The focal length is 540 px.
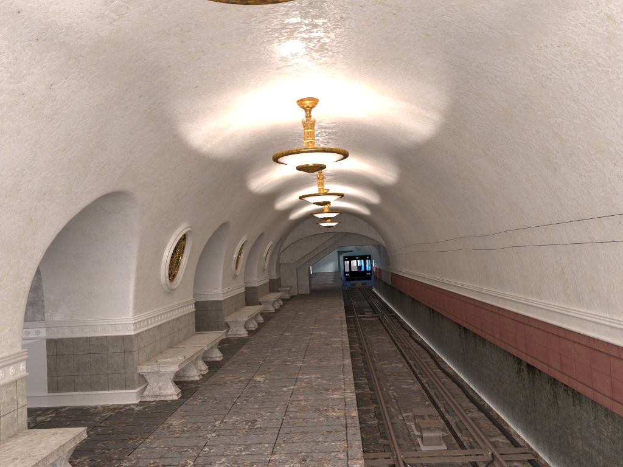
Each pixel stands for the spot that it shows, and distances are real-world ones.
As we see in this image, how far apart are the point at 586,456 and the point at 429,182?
5231 millimetres

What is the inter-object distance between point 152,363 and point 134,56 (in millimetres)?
4960

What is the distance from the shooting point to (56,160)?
4735 mm

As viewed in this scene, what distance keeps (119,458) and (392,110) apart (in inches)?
205

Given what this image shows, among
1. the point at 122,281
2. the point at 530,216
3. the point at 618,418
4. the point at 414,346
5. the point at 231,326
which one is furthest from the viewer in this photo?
the point at 414,346

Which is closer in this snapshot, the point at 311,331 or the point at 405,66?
the point at 405,66

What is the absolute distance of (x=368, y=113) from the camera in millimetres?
7520

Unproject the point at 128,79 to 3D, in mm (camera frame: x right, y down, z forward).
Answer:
(-1579, -1332, 4661)

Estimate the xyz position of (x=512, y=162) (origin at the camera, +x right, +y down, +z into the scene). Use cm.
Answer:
(226, -80, 607)

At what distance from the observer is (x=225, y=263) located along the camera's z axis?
13982 millimetres

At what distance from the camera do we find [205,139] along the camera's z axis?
284 inches

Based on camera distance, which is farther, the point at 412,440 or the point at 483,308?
the point at 483,308

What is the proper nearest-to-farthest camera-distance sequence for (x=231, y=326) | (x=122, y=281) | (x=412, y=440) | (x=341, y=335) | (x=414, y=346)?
(x=122, y=281) < (x=412, y=440) < (x=341, y=335) < (x=231, y=326) < (x=414, y=346)

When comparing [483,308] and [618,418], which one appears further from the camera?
[483,308]

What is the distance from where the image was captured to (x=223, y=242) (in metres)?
13.4

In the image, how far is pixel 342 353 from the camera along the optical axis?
35.1ft

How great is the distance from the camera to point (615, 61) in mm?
3460

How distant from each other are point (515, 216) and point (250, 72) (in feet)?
12.7

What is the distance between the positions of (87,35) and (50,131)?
976 mm

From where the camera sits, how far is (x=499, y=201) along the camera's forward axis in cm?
730

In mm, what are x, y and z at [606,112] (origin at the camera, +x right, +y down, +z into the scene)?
(2155, -886, 3936)

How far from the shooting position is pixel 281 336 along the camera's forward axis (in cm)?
1346

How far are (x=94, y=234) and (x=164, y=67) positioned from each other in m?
3.48
